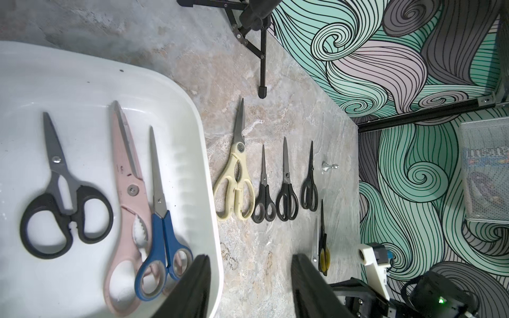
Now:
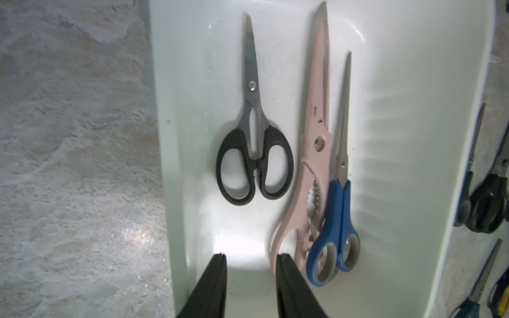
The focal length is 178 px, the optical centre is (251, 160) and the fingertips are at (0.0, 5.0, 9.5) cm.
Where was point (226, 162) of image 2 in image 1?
[35, 224]
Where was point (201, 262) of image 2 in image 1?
out of view
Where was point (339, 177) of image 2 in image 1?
[157, 210]
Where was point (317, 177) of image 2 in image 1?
[138, 215]
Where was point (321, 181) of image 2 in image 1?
[142, 217]
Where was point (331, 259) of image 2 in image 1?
[162, 274]
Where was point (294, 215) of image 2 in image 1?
[119, 249]
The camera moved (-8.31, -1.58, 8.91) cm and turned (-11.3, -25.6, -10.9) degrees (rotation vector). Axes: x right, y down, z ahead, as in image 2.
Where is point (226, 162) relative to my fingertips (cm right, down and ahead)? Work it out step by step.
Match in image 1: (35, 224)
Lens distortion: small
Without the rotation = (35, 224) rotated by (11.3, 25.6, 10.9) degrees = (168, 151)
Parallax in x = 168 − 226 = -58 px
Pixels from centre = 168 − 251 = -83 px
Depth = (focal length × move right − pixels from centre × move ahead) / parallax = (178 × (-8.31) − (-83) × 8.91) / (-58) = (-1479.18 − (-739.53)) / (-58) = -739.65 / (-58) = 12.8 cm
Right of the camera = (x − centre x) × depth / focal length = (226 − 251) × 12.8 / 178 = -1.8 cm
Down from the camera = (y − centre y) × depth / focal length = (162 − 160) × 12.8 / 178 = 0.1 cm
From the fingertips = (right, down, depth) − fingertips = (-1.8, 0.1, 12.8) − (0.0, 5.0, 9.5) = (-1.8, -4.9, 3.3) cm
Between the fingers? no
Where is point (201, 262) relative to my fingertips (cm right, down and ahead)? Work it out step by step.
Match in image 1: out of view, so can't triangulate
Depth by eye ≈ 13.0 cm
Right of the camera ≈ -3.7 cm
Down from the camera ≈ 7.0 cm
From the fingertips = (right, down, depth) − fingertips = (-3.7, 7.0, 13.0) − (0.0, 5.0, 9.5) = (-3.7, 2.0, 3.5) cm
Between the fingers? no
